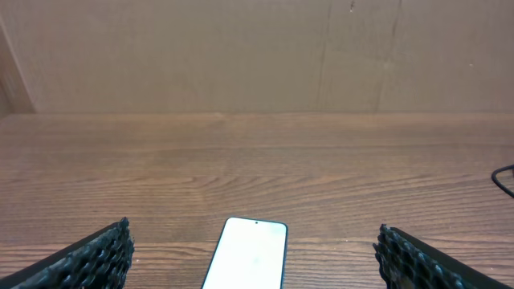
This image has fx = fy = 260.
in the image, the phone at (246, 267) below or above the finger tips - Below.
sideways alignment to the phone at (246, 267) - 1.0 centimetres to the left.
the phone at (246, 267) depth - 26.1 centimetres.
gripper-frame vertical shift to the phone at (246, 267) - 15.4 centimetres down.
